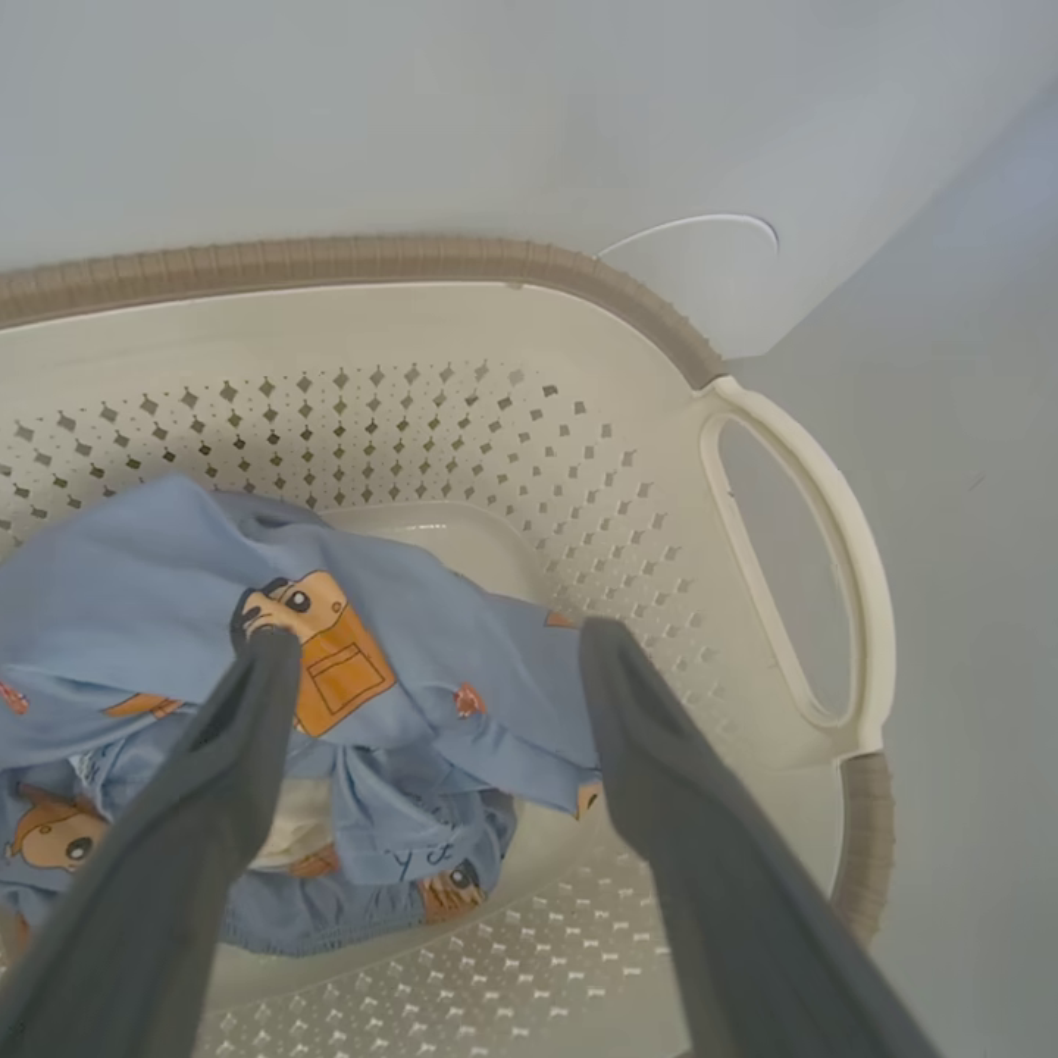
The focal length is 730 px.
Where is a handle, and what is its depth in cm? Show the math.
Pixel: (745, 409)
Opposite edges: (739, 384), (881, 740)
Apparent size = √((881 − 739)² + (740 − 384)²) = 383 px
True size ≈ 10.0 cm
Depth = focal length × true size / apparent size = 730 × 10.0 / 383 = 19.1 cm
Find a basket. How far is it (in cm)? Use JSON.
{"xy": [457, 391], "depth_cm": 25.5}
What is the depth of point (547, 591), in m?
0.31
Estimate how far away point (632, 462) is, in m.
0.24
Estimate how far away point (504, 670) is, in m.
0.22
